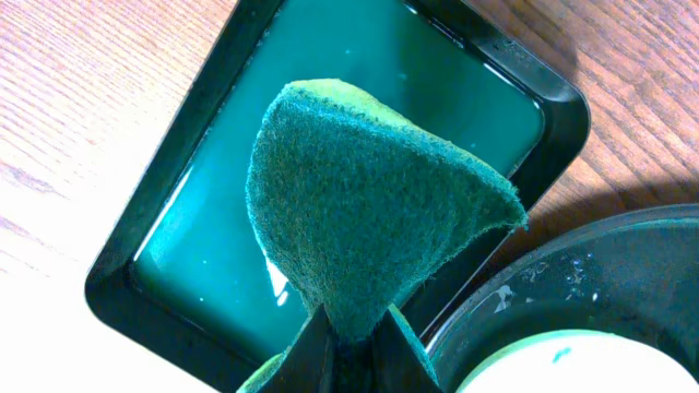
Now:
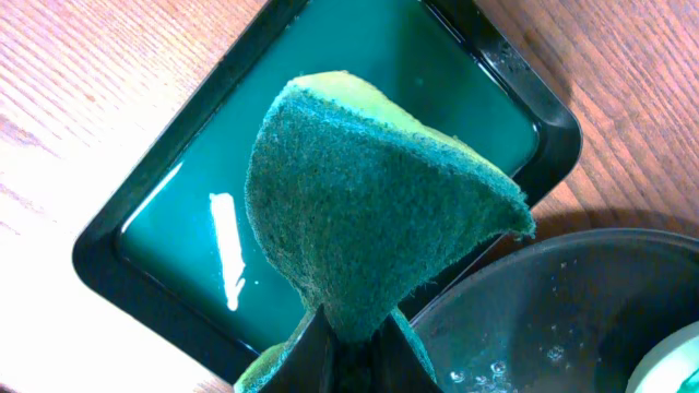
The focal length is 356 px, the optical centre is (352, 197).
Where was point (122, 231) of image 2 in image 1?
[134, 265]
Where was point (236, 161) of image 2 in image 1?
[230, 183]
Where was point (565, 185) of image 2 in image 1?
[585, 164]
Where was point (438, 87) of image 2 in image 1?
[424, 80]
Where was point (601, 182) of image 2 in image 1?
[629, 157]
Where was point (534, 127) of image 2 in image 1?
[538, 106]
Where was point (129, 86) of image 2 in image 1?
[123, 125]
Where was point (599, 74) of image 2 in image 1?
[606, 37]
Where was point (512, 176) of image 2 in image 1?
[522, 163]
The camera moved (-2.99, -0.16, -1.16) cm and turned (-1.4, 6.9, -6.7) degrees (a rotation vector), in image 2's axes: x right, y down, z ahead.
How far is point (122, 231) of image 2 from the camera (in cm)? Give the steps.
In image 1: (134, 265)
Lens distortion: small
Without the rotation = (134, 265) rotated by (1.4, -6.9, 6.7) degrees = (64, 231)
Disparity in x = 64 - 122 = -58 px
Pixels from centre = 64 - 352 = -288 px
Depth = (focal length · move right - pixels from centre · move ahead) / disparity = (356 · (-2.99) - (-288) · (-1.16)) / (-58) = (-1064.44 - 334.08) / (-58) = -1398.52 / (-58) = 24.1 cm
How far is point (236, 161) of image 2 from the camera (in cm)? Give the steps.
In image 1: (230, 183)
Lens distortion: small
Without the rotation = (230, 183) rotated by (1.4, -6.9, 6.7) degrees = (183, 156)
Disparity in x = 183 - 236 = -53 px
Pixels from centre = 183 - 352 = -169 px
Depth = (focal length · move right - pixels from centre · move ahead) / disparity = (356 · (-2.99) - (-169) · (-1.16)) / (-53) = (-1064.44 - 196.04) / (-53) = -1260.48 / (-53) = 23.8 cm
